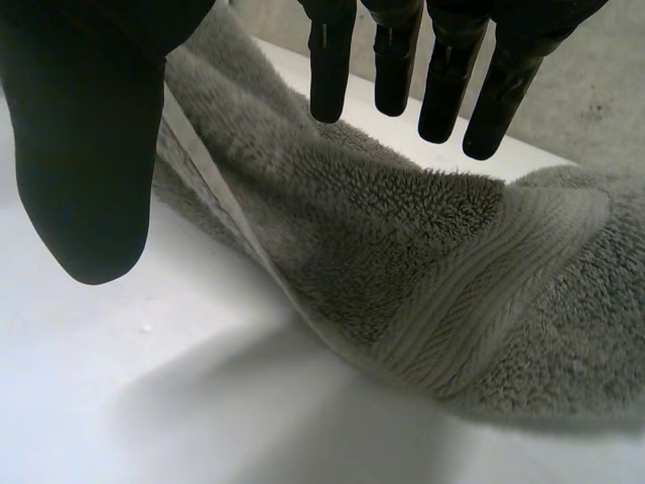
1. The point at (x=444, y=158) and the point at (x=564, y=53): which one is nearer to the camera?
point at (x=444, y=158)
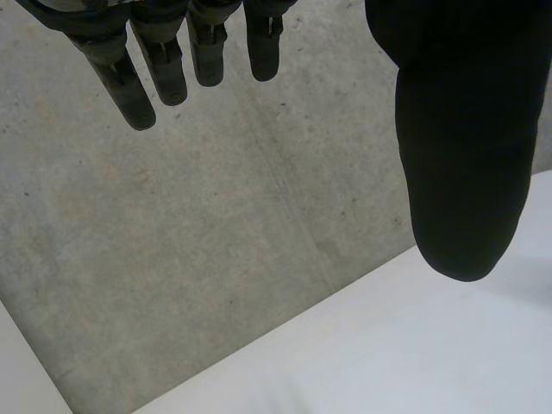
2. The wall @ (x=216, y=216) and the point at (x=374, y=358): which one is nearer to the camera?
point at (x=374, y=358)
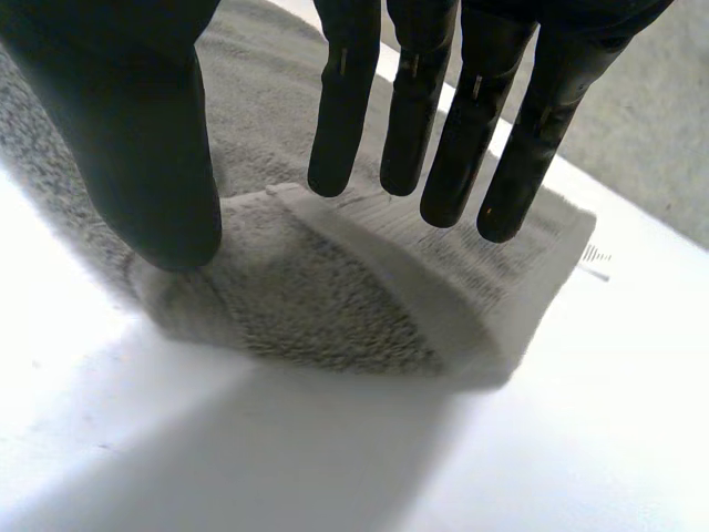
3. The point at (x=680, y=180) and the point at (x=576, y=488): which one is nearer to the camera?
point at (x=576, y=488)
